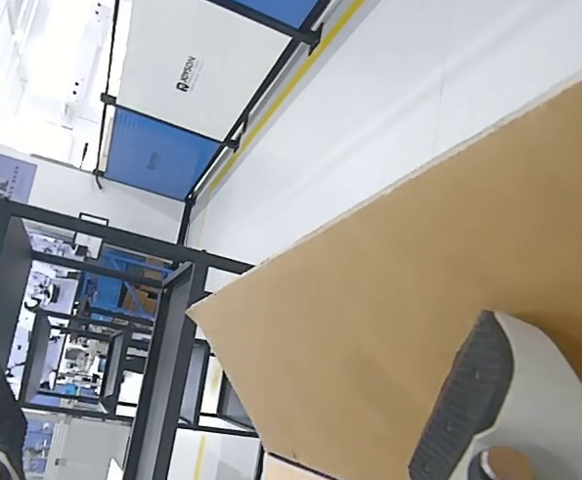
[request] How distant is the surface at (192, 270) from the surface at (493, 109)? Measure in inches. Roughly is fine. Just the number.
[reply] 41
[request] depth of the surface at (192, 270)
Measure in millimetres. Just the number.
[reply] 750
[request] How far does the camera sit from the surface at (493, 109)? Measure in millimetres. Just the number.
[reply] 1383
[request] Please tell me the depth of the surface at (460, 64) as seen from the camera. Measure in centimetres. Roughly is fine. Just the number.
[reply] 159
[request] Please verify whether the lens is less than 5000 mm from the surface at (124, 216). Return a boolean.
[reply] true
